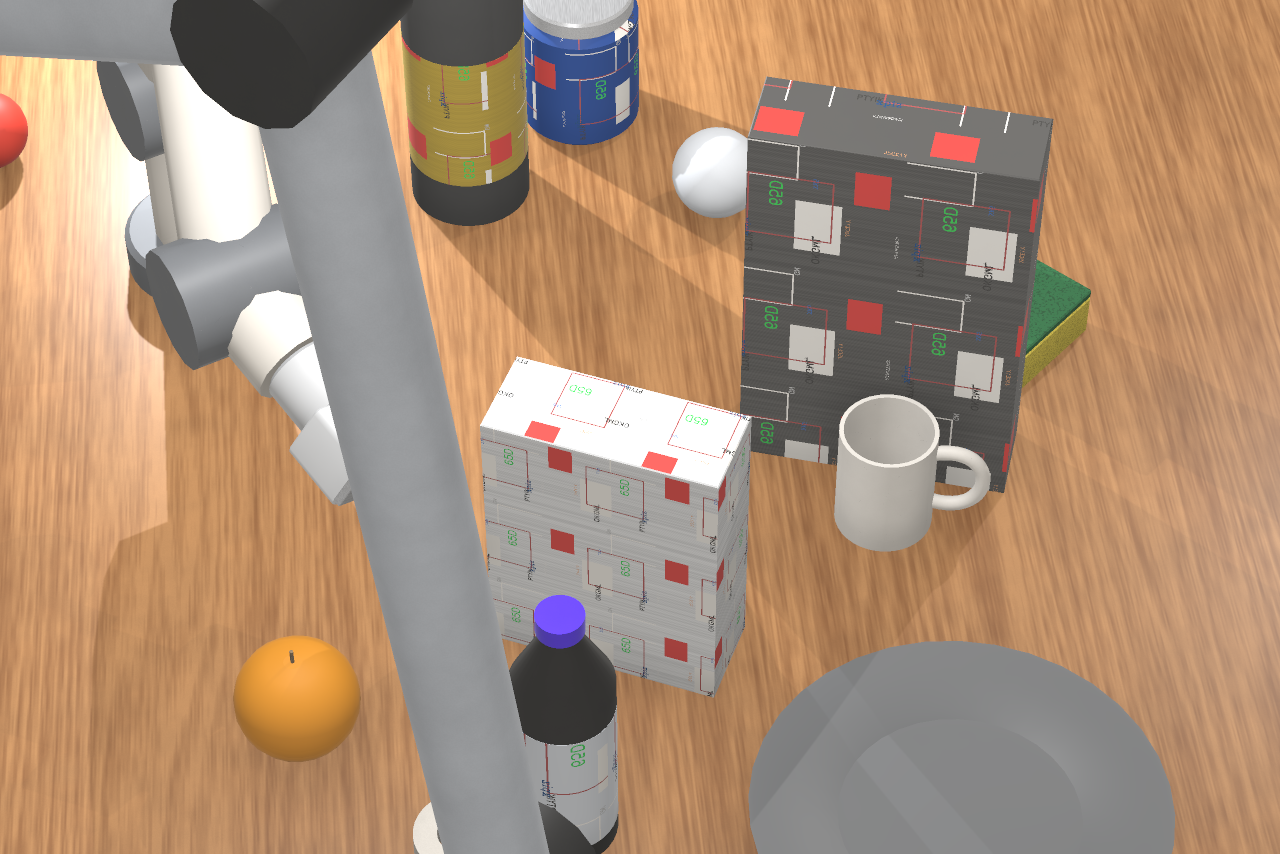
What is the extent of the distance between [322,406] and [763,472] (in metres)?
0.337

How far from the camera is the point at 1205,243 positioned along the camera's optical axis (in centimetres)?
244.3

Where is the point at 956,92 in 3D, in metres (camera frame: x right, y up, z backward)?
(0.244, 0.258, -2.558)

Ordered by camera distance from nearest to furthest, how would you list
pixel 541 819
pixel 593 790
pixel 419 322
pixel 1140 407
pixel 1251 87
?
pixel 419 322, pixel 541 819, pixel 593 790, pixel 1140 407, pixel 1251 87

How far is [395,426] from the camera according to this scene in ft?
5.255

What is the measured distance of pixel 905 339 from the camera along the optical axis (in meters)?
2.188

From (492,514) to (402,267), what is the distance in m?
0.563

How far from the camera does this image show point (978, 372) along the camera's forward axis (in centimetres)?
219.5

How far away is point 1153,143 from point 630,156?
39.7 cm

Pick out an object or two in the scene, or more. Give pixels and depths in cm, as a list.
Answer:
- bottle (570,719): 196.0 cm
- ball (712,172): 241.4 cm

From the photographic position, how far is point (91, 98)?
2.556 meters

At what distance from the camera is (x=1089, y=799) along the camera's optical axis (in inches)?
82.29

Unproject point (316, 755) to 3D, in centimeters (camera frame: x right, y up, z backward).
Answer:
(-20.4, -20.7, -209.2)

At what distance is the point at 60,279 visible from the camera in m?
2.420

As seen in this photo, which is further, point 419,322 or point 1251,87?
point 1251,87

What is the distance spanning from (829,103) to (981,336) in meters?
0.189

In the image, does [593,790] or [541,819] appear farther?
[593,790]

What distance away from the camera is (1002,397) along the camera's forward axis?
86.88 inches
